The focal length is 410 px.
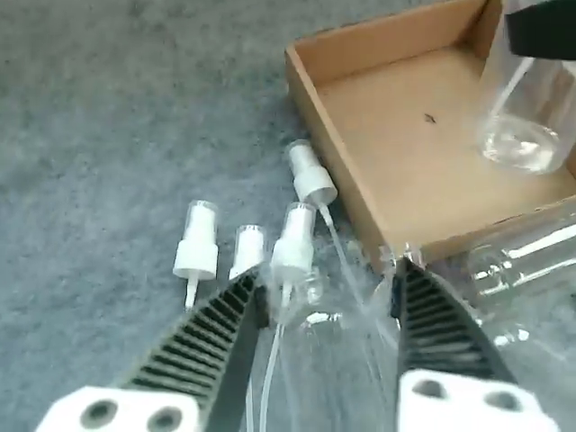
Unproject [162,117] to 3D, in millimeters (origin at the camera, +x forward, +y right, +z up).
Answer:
(279, -85, 68)

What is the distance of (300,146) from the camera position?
249 millimetres

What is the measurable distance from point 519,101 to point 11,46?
35.2cm

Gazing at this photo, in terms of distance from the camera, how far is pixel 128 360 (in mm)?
207

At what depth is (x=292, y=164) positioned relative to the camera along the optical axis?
24.7cm

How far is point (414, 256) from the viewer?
7.70 inches

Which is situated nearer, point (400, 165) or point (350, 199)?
point (350, 199)

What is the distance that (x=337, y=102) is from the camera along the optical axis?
11.07 inches

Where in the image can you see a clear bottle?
[316,360]

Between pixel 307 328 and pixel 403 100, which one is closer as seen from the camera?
pixel 307 328

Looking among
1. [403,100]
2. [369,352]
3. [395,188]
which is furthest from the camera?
[403,100]

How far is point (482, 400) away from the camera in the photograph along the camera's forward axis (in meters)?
0.076

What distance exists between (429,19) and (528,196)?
13.5 cm

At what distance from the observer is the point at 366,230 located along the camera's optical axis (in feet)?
0.708

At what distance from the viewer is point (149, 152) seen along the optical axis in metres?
0.266

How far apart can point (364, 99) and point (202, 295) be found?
0.560ft

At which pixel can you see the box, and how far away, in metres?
(396,118), 0.275 metres

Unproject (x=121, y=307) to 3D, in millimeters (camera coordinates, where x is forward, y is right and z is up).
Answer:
(219, -89, -49)

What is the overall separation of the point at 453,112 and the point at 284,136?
11.5 cm
